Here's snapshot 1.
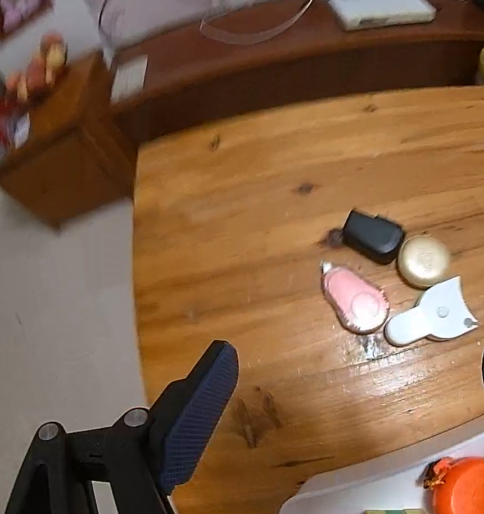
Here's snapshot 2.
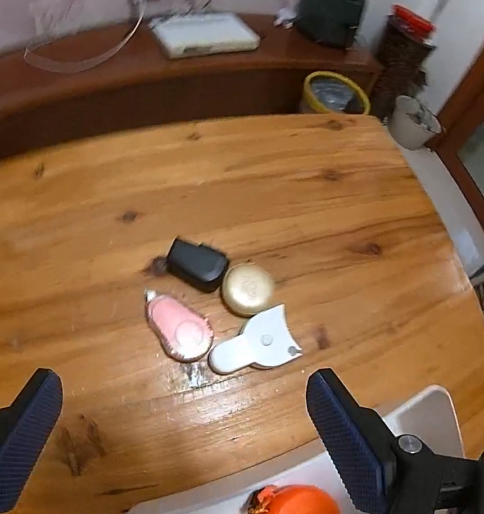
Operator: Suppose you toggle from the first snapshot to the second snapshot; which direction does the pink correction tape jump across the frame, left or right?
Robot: left
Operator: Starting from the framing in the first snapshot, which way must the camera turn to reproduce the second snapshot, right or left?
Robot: right
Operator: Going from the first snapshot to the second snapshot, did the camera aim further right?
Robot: yes
